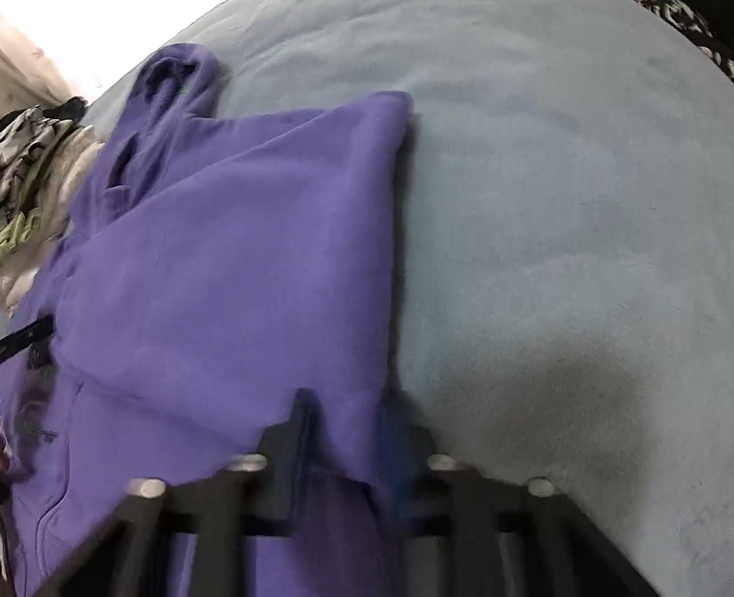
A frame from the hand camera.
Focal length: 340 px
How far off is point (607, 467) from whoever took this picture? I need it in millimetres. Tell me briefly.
Relative to the camera, point (607, 467) sits at a depth of 85 mm.
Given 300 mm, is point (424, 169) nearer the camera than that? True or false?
True
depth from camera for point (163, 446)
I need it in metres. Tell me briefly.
Point (163, 446) is at a depth of 0.141 m.
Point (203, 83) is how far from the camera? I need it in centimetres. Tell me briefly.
From the lens, point (203, 83) is about 27.6 cm away.
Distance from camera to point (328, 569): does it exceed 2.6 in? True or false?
True
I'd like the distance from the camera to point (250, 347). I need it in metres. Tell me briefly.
In this image, the depth of point (250, 347) is roughly 0.144 m.
